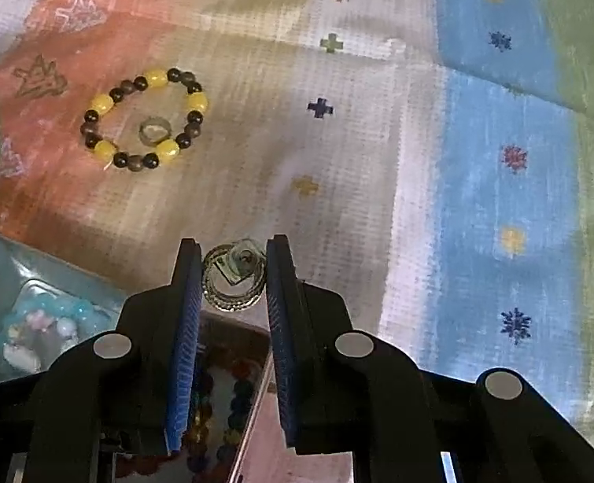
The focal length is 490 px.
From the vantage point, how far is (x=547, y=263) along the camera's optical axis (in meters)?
0.29

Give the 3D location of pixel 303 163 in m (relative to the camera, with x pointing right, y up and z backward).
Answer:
(0.004, 0.047, -0.289)

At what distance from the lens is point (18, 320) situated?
0.736 feet

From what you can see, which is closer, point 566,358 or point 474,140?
point 566,358

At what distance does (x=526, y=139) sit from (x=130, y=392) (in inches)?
12.78

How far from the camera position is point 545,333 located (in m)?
0.27

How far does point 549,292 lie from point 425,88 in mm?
163

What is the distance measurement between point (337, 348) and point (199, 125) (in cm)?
23.5

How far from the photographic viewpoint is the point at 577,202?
12.16 inches

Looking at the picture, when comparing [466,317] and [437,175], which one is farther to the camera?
[437,175]

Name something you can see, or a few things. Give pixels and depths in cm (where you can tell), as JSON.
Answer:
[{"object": "small ring", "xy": [154, 129]}, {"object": "striped cloth", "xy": [503, 129], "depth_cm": 31.7}]

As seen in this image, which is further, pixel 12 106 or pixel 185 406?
pixel 12 106

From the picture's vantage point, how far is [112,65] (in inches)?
11.71

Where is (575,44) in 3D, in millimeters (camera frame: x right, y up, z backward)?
(265, 165, -369)

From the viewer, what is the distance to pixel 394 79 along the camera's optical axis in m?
0.32

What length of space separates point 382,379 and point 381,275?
0.19 metres

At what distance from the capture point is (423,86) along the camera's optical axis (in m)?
0.32

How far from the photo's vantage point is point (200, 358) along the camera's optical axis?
0.775ft
